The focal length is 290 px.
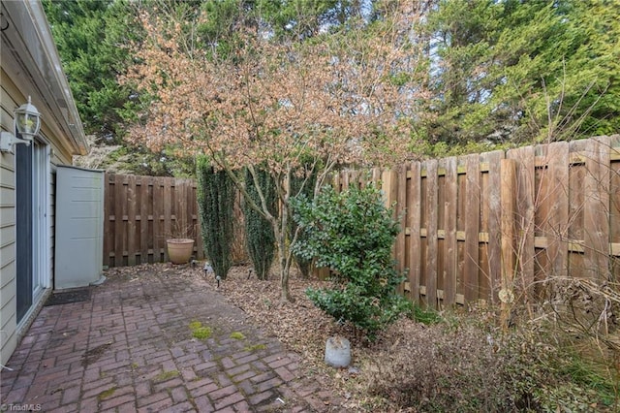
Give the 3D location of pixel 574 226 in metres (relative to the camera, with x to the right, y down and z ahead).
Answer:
(2.21, 0.17, 2.42)

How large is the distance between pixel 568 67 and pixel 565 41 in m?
0.68

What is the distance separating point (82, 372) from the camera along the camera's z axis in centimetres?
228

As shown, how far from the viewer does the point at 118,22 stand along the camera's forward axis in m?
8.03

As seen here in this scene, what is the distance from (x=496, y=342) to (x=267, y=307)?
102 inches

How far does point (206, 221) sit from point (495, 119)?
691 centimetres

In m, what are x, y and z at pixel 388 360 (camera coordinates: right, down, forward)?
(0.60, 1.17, 2.23)

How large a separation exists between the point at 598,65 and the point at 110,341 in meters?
9.36

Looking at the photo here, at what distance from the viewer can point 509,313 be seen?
87.2 inches

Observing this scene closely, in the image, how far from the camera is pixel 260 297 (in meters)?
4.16

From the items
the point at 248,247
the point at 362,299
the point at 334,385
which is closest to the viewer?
the point at 334,385

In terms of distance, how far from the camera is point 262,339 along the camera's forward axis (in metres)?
2.89

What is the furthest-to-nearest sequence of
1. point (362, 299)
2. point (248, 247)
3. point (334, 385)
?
1. point (248, 247)
2. point (362, 299)
3. point (334, 385)

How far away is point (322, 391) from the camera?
2105 mm

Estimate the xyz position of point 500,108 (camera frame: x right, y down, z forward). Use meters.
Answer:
(4.46, -2.31, 6.82)

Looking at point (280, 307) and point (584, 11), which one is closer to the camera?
point (280, 307)

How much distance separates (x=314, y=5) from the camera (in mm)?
6957

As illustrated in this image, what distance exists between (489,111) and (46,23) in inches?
301

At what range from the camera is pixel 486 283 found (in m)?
3.00

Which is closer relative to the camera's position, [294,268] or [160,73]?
[160,73]

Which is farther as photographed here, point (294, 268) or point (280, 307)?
point (294, 268)

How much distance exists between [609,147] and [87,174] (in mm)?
6343

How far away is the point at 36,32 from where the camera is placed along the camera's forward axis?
87.2 inches
